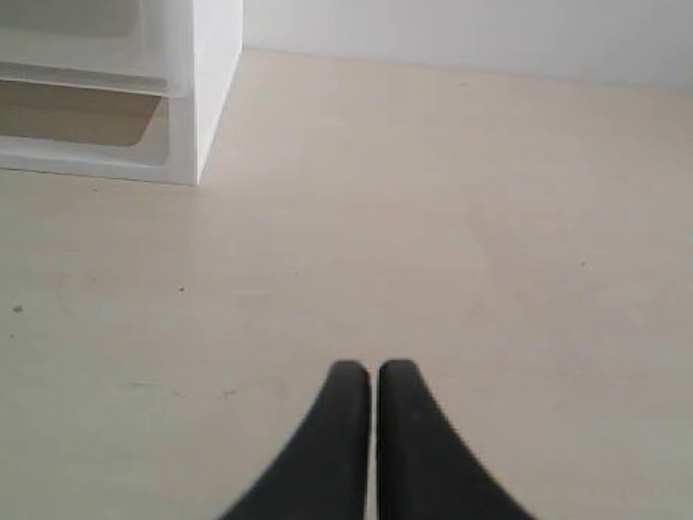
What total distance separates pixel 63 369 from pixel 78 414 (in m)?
0.029

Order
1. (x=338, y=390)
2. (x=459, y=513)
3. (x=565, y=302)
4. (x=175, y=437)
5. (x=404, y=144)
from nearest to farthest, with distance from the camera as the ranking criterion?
(x=459, y=513) → (x=338, y=390) → (x=175, y=437) → (x=565, y=302) → (x=404, y=144)

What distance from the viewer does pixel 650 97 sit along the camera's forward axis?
663 mm

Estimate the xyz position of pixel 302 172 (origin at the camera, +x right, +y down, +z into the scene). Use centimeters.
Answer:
(-3.0, -5.9, 49.3)

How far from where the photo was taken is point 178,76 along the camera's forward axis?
0.424 m

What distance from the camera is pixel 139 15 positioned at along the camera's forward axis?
15.89 inches

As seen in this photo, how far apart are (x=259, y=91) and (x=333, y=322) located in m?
0.273

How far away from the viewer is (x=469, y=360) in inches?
14.36

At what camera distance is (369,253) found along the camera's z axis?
429 mm

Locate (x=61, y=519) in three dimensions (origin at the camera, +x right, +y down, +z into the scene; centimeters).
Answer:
(-10.3, 9.4, 28.3)

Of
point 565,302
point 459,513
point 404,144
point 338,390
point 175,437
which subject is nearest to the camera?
point 459,513

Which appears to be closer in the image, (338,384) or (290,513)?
(290,513)

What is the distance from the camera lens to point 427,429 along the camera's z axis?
94 mm

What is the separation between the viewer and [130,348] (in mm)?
353

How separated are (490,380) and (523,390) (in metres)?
0.016

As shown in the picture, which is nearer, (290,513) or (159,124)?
(290,513)

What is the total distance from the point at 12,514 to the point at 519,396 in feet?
0.702

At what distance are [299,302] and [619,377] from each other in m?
0.166

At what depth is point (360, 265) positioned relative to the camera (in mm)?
418

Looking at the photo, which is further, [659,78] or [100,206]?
[659,78]

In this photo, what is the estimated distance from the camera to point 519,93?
0.639m

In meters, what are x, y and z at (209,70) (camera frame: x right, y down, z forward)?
(-0.089, -0.124, 0.483)

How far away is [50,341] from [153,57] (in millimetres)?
167
